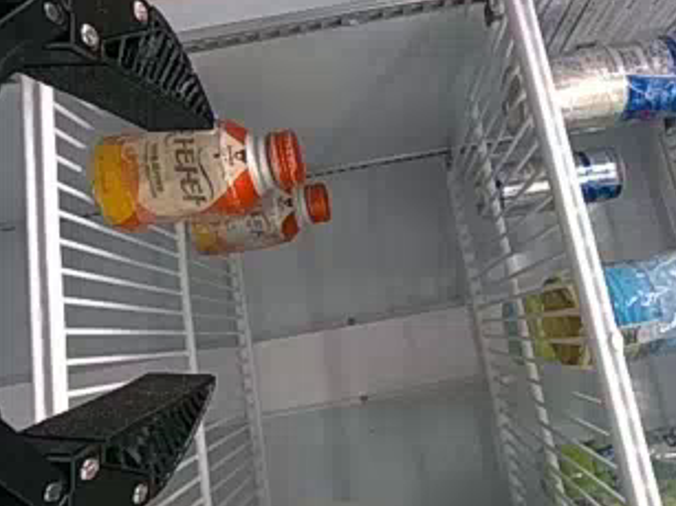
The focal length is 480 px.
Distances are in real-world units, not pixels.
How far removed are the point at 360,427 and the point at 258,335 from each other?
0.539 feet

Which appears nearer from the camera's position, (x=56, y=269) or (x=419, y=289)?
(x=56, y=269)

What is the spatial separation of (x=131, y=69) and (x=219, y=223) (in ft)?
1.03

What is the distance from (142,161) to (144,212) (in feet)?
0.11

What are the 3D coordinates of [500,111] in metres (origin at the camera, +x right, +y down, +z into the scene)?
(0.119, -0.104, 0.338)

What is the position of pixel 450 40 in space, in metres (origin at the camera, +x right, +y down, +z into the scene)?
(0.086, -0.163, 0.357)

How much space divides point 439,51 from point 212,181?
0.20 m

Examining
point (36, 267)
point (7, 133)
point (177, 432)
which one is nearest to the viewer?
point (177, 432)

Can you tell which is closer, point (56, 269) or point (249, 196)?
point (56, 269)

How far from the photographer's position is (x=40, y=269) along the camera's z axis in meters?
0.27

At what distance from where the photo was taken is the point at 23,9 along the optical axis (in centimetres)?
10.1

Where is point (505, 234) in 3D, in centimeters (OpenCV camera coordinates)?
(14.4, -1.6, 39.8)

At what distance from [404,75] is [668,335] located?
27.9 cm

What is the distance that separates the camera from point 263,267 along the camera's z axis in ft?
2.00

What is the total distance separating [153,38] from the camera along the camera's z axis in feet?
0.47

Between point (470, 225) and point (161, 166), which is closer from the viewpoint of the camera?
point (161, 166)

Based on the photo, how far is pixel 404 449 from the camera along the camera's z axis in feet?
1.81

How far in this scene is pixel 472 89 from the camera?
431 mm

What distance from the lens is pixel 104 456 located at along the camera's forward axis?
112 mm

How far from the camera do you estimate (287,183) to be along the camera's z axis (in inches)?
12.80

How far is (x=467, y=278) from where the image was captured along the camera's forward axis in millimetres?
559

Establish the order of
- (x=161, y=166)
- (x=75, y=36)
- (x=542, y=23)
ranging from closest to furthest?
1. (x=75, y=36)
2. (x=161, y=166)
3. (x=542, y=23)

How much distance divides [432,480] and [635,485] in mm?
364
